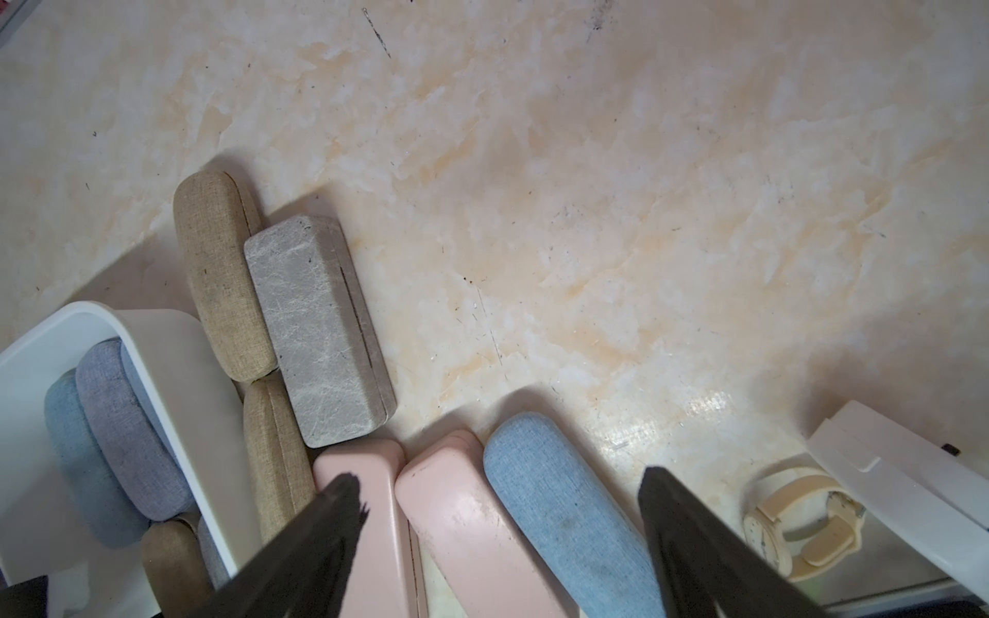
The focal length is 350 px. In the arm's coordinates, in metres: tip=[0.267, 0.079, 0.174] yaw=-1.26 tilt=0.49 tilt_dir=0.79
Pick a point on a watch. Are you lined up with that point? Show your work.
Watch: pixel (802, 524)
Spot straight below the gripper: (552, 370)
Gap right in the picture ≈ 0.167 m
Gap up in the picture ≈ -0.088 m
Picture right, in the arm's axes = (cos(yaw), sin(yaw)) = (cos(-1.26), sin(-1.26)) = (0.306, -0.952)
Picture up, in the arm's axes = (-sin(yaw), cos(yaw)) = (0.952, 0.306)
Move = gap right × picture right + gap up × picture up = 0.167 × (0.306, -0.952) + (-0.088) × (0.952, 0.306) = (-0.033, -0.186) m
New position = tip + move = (0.267, 0.079) + (-0.033, -0.186) = (0.234, -0.107) m
Length of the move = √((-0.033)² + (-0.186)²) = 0.189 m
Lined up (within 0.02 m)? 0.189 ≥ 0.02, so no
